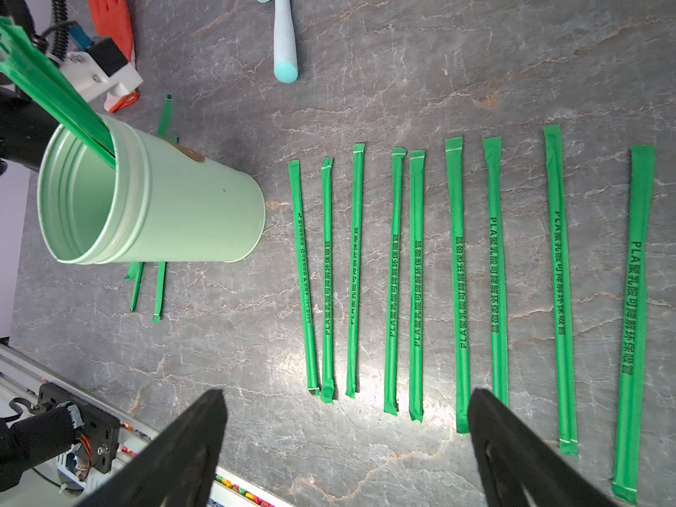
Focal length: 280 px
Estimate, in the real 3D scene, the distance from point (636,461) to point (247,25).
Roughly 54.1 centimetres.
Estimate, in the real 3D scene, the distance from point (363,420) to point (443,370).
Roughly 9.2 centimetres.
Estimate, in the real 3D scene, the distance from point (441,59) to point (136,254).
Roughly 31.0 centimetres.
